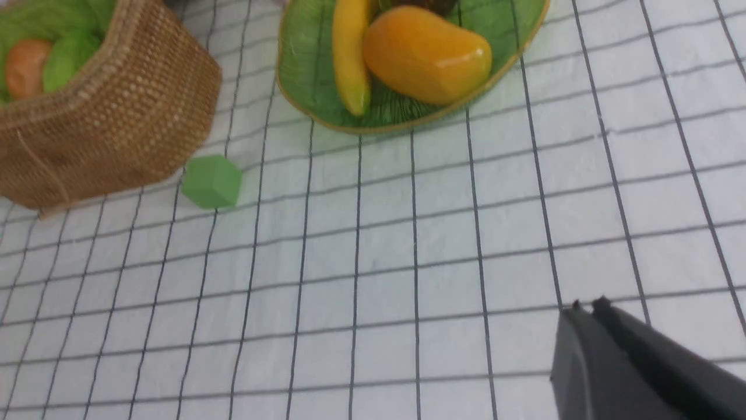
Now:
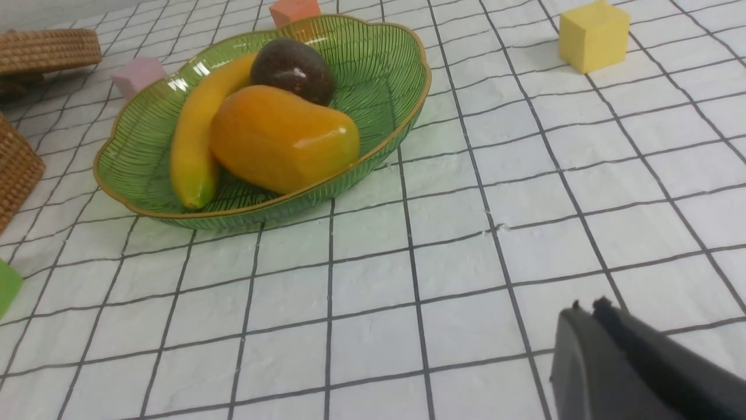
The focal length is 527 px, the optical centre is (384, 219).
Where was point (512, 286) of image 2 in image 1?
[617, 184]
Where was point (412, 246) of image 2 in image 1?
[536, 147]
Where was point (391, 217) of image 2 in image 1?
[517, 122]
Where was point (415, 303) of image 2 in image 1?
[540, 197]
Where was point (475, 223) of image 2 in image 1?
[589, 127]
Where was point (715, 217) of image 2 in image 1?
out of view
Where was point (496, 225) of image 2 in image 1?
[606, 130]
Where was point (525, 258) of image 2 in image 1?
[629, 159]
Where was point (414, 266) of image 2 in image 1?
[538, 166]
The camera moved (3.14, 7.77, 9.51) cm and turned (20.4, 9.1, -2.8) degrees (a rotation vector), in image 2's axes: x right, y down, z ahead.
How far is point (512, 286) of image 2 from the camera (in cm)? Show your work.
In image 1: (617, 184)
Lens distortion: small
Corrected for the turn = (617, 184) rotated by (-20.4, -9.1, 2.8) degrees = (527, 383)
Shift in y = 383 - 286 = 97 px
Pixels from centre = 383 - 219 = 164 px
Depth = (focal length * move down - pixels from centre * move ahead) / shift = (527 * 7.77 - 164 * 9.51) / 97 = (4094.79 - 1559.64) / 97 = 2535.15 / 97 = 26.1 cm
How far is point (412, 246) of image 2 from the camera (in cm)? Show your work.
In image 1: (536, 147)
Lens distortion: small
Corrected for the turn = (536, 147) rotated by (-20.4, -9.1, 2.8) degrees = (448, 342)
Shift in y = 342 - 246 = 96 px
Pixels from centre = 342 - 219 = 123 px
Depth = (focal length * move down - pixels from centre * move ahead) / shift = (527 * 7.77 - 123 * 9.51) / 96 = (4094.79 - 1169.73) / 96 = 2925.06 / 96 = 30.5 cm
